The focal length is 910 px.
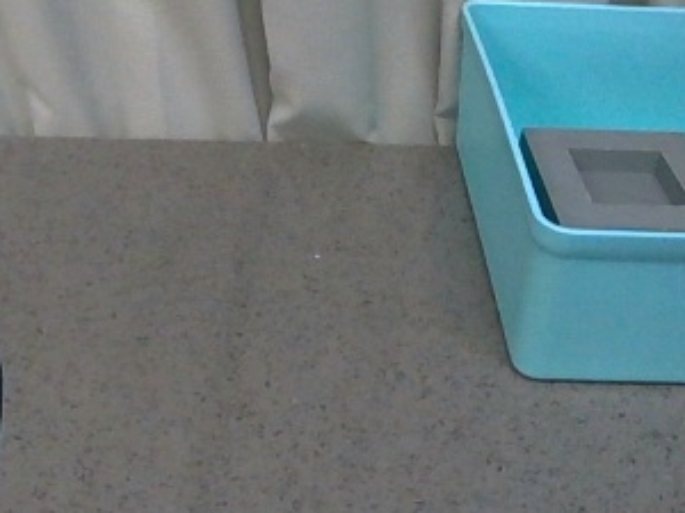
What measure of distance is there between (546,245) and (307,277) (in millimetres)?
159

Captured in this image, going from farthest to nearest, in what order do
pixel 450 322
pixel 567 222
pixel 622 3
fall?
pixel 622 3 > pixel 450 322 > pixel 567 222

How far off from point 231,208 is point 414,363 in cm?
16.3

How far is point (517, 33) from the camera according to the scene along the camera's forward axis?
590 millimetres

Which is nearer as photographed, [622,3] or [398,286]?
[398,286]

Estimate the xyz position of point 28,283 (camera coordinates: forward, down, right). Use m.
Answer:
(0.500, 0.015, -0.175)

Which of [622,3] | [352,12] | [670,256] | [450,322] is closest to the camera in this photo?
[670,256]

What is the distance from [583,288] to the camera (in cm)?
41.7

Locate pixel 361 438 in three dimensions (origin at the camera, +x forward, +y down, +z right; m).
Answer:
(0.433, 0.084, 0.008)

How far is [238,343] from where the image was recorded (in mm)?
475

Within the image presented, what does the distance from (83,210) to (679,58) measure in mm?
400

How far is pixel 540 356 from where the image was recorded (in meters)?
0.454

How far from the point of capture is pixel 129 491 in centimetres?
40.0

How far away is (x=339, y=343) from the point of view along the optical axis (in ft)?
1.574

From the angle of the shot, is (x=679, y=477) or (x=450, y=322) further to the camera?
(x=450, y=322)

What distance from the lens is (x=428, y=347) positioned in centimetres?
48.1

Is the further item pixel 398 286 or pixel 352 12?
pixel 352 12

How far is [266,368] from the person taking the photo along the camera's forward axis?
1.520ft

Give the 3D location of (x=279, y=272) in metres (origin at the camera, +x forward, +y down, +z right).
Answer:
(0.521, 0.008, -0.036)

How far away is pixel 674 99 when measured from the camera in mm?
628

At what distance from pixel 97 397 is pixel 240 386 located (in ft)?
0.228

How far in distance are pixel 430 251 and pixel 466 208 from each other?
5.2 cm

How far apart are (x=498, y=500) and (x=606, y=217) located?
13.8 cm
